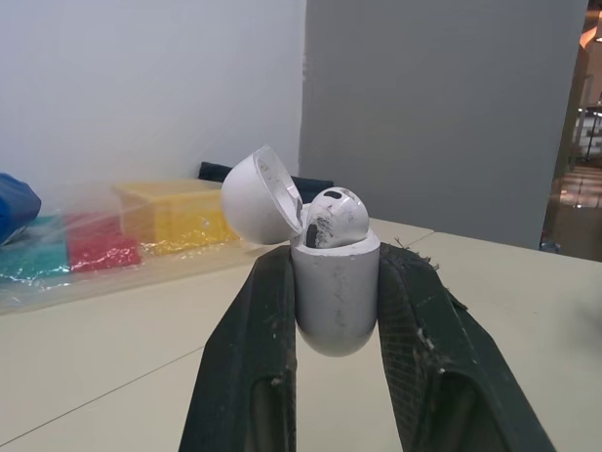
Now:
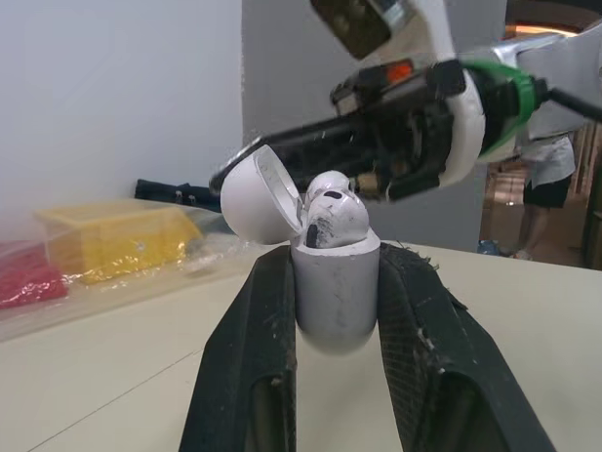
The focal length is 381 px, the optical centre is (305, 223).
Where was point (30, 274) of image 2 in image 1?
[113, 240]
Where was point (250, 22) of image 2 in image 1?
[314, 11]
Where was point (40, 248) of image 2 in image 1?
[119, 218]
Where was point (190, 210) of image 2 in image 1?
hidden
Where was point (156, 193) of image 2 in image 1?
[218, 175]
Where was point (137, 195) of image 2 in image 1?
[200, 176]
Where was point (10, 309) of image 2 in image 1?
[96, 270]
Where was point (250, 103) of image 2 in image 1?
[309, 91]
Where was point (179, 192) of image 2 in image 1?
hidden
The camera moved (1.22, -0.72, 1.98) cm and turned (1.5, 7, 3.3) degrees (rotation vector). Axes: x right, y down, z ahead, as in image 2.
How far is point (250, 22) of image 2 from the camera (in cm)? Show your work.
Match in image 1: (314, 11)
Lens distortion: small
Without the rotation = (314, 11) rotated by (-1.5, -7, -3.3) degrees = (256, 24)
Shift in x = 256 − 250 = 6 px, too small to triangulate
Depth by eye ≈ 89.6 cm
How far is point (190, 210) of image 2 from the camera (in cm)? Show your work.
Match in image 1: hidden, so can't triangulate
Depth by eye ≈ 57.9 cm
